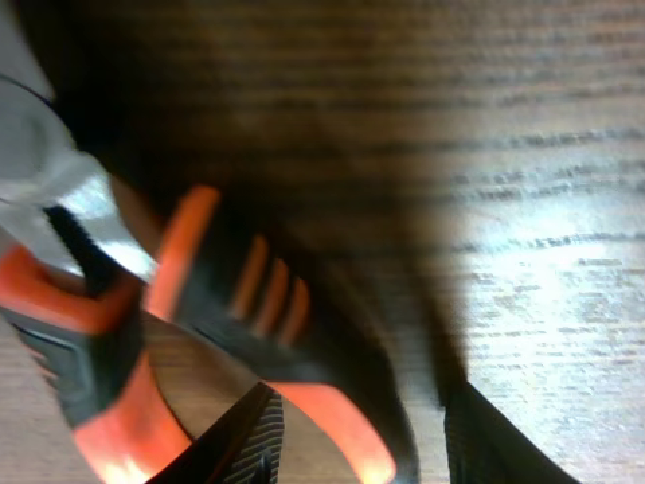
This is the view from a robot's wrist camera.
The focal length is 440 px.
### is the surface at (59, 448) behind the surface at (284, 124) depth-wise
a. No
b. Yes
b.

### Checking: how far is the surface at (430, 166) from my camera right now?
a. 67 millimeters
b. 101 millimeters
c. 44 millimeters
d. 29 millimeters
a.

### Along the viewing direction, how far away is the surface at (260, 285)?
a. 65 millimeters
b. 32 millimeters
a.

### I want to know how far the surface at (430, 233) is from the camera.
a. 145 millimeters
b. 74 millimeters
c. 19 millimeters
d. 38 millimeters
b.

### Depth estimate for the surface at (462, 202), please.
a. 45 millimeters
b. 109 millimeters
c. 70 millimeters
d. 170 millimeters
c.

